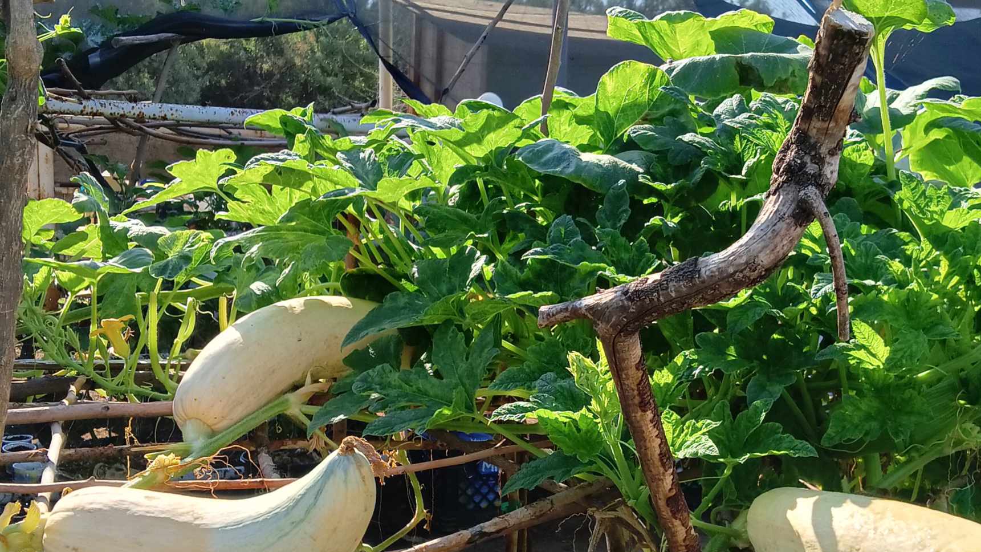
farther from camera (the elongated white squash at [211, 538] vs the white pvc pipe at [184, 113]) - The white pvc pipe
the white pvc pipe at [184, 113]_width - 0.05 m
